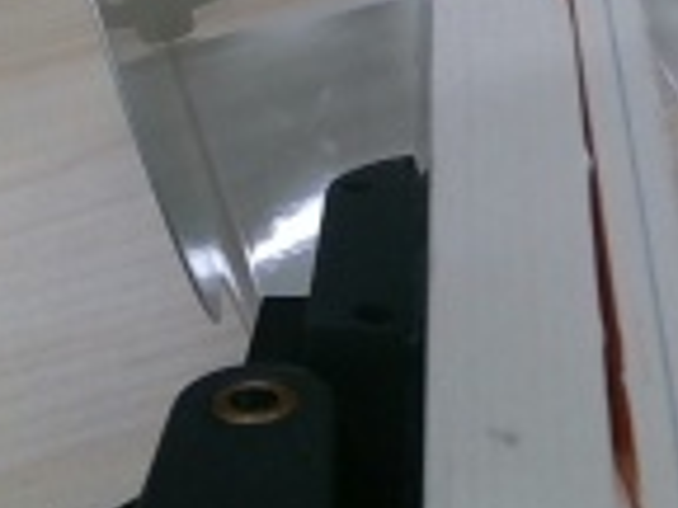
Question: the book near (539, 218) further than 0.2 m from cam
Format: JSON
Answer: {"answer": false}

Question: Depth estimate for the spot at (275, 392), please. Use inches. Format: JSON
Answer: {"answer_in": 3.1}

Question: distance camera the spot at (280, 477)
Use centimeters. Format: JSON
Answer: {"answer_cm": 7.0}

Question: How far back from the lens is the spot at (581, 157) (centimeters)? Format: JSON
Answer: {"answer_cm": 8.0}

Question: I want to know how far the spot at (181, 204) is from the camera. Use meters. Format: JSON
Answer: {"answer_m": 0.282}

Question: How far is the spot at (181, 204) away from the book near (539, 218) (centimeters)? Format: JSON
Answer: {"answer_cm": 21.3}

